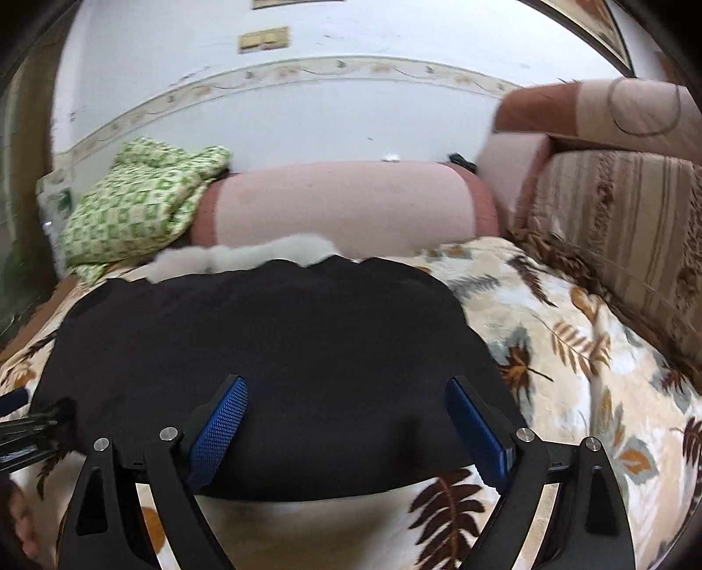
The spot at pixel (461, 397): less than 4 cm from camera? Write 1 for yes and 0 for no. 0
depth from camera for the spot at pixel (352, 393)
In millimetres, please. Around 151 mm.
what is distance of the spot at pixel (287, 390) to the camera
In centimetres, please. I'd estimate 15.3 cm.
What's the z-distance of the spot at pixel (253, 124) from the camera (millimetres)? It's roughly 679 mm from the lens.
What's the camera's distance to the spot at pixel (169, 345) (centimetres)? Around 17.4 cm.
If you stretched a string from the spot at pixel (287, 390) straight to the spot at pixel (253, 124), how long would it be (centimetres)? Estimated: 84.9 cm.
